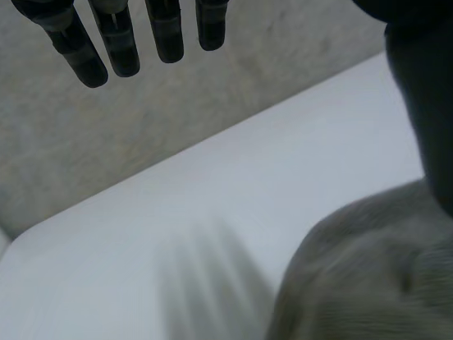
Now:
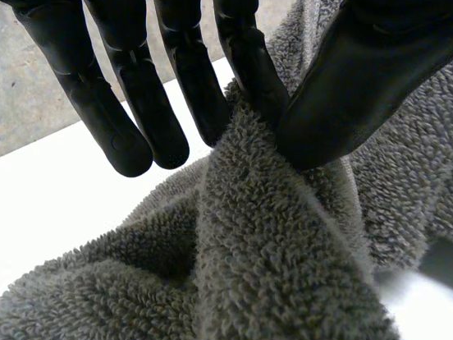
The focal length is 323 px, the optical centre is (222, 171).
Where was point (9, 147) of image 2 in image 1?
[139, 167]
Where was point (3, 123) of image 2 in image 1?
[136, 148]
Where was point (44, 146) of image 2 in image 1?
[171, 169]
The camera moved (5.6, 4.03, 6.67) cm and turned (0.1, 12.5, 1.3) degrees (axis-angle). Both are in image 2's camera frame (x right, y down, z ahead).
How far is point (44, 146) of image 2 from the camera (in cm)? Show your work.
Same point in image 1: (171, 169)
Lens distortion: small
Corrected for the turn = (171, 169) rotated by (-0.1, -12.5, -1.3) degrees = (95, 172)
Shift in x = 95 - 44 = 51 px
Pixels from centre = 95 - 222 = -127 px
Depth = (focal length * move right - pixels from centre * move ahead) / shift = (323 * 5.6 - (-127) * 6.67) / 51 = (1808.8 - (-847.09)) / 51 = 2655.89 / 51 = 52.1 cm
